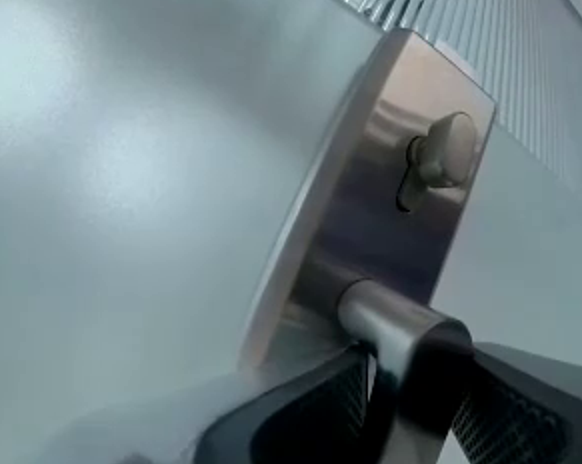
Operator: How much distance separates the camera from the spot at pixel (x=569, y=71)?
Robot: Approximately 50.2 cm
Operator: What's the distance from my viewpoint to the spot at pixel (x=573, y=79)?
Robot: Approximately 50.3 cm
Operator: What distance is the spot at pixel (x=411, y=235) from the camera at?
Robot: Approximately 10.7 cm
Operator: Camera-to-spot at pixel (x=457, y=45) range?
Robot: Approximately 36.9 cm
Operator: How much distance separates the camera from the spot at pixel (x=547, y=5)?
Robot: Approximately 52.6 cm
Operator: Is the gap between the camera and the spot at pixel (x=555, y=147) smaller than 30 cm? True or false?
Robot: False
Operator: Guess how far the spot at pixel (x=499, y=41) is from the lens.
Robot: Approximately 41.2 cm
